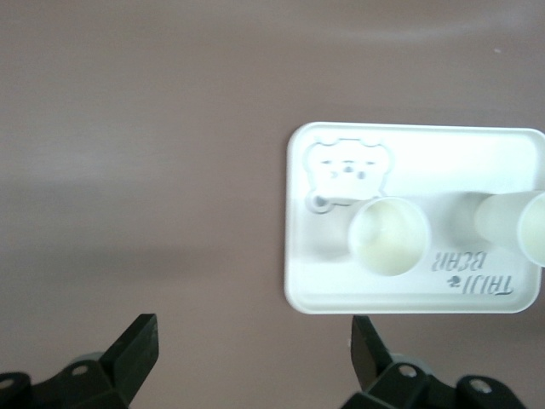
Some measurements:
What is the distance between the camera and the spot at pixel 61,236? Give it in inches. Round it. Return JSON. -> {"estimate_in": 15}
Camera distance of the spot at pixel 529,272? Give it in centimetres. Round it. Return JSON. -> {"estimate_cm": 40}
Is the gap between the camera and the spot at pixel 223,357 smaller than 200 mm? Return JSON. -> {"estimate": false}
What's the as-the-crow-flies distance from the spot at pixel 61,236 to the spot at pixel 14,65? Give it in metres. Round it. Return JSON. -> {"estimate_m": 0.19}
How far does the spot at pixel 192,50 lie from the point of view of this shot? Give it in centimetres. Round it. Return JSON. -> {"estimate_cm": 36}
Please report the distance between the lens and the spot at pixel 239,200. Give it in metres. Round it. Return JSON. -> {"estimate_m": 0.38}
